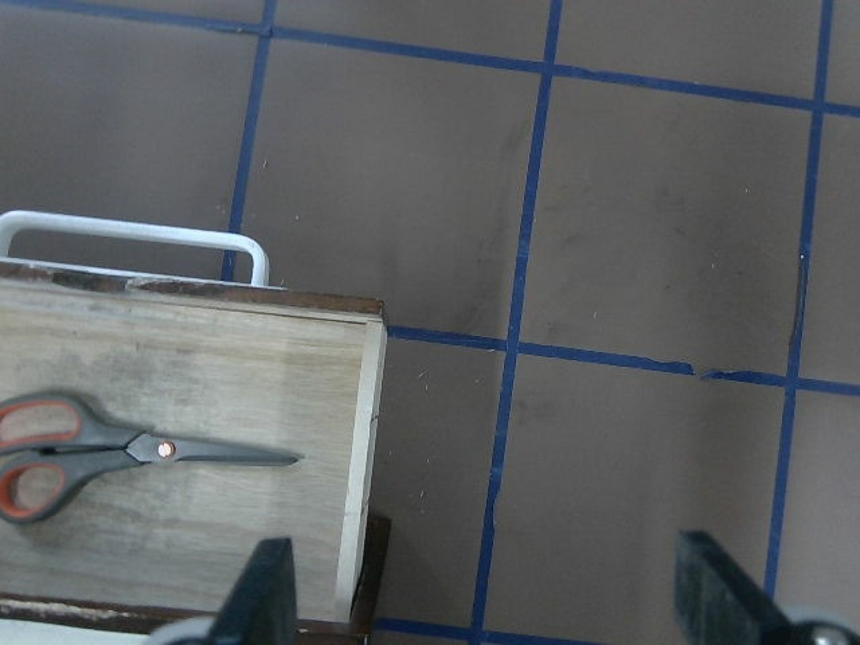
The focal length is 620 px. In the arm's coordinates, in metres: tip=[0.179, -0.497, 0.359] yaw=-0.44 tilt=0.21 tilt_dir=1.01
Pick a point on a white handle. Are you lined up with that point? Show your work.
White handle: pixel (16, 221)
Spot straight below the gripper: (442, 440)
Offset right in the picture ≈ -0.254 m
Offset up in the picture ≈ 0.147 m
Picture right, in the arm's axes = (cos(yaw), sin(yaw)) = (cos(-0.44), sin(-0.44)) = (0.905, -0.426)
Picture up, in the arm's axes = (-sin(yaw), cos(yaw)) = (0.426, 0.905)
Move = offset right × picture right + offset up × picture up = -0.254 × (0.905, -0.426) + 0.147 × (0.426, 0.905) = (-0.167, 0.241) m
Goal = tip + move = (0.179, -0.497) + (-0.167, 0.241) = (0.012, -0.256) m
Length of the move = √((-0.167)² + 0.241²) = 0.293 m
Lined up (within 0.02 m)? 0.293 ≥ 0.02, so no
